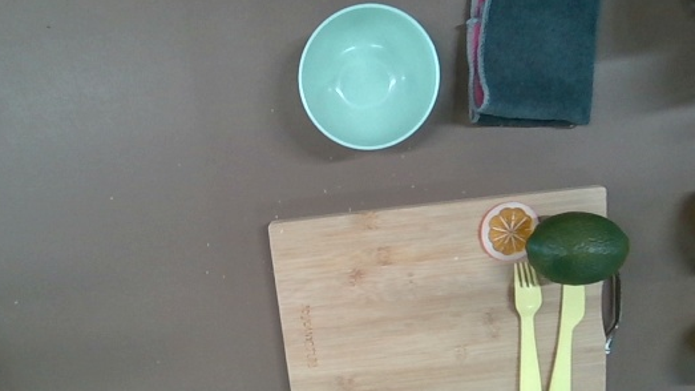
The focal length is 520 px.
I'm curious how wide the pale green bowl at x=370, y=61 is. 11.8 cm.
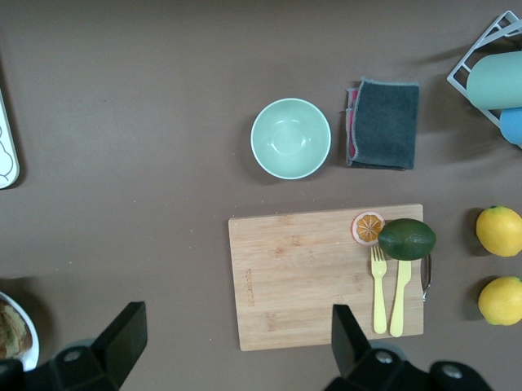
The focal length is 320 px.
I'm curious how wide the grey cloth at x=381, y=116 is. 11.3 cm.
